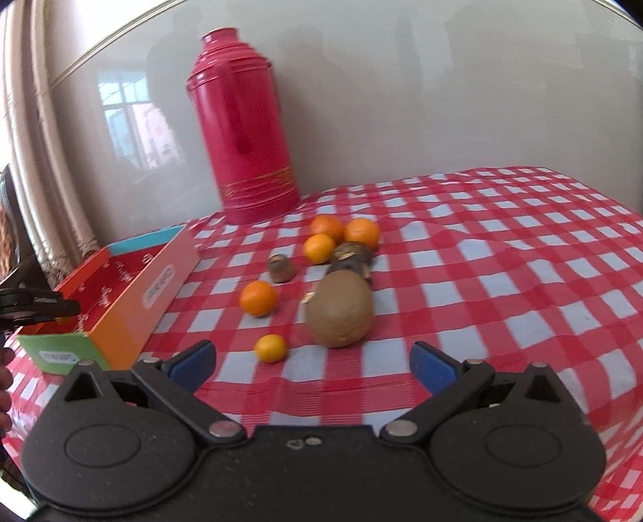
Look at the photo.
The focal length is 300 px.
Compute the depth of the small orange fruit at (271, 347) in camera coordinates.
Depth: 20.6 cm.
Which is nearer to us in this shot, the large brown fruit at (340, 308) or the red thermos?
Pretty sure it's the large brown fruit.
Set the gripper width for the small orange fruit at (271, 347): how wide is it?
Something like 2.5 cm.
